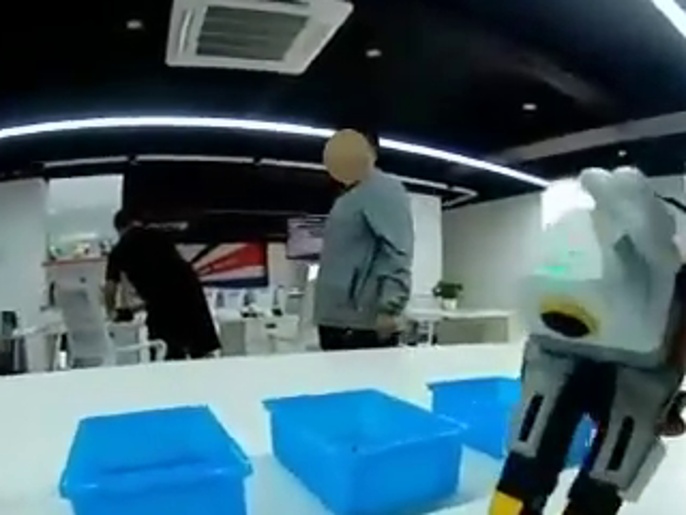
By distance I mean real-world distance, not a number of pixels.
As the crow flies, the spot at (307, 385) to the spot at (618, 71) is 3.35 meters.
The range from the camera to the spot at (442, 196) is 5.63 meters.
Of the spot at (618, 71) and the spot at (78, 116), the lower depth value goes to the spot at (618, 71).
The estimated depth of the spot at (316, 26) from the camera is 2.42 meters.
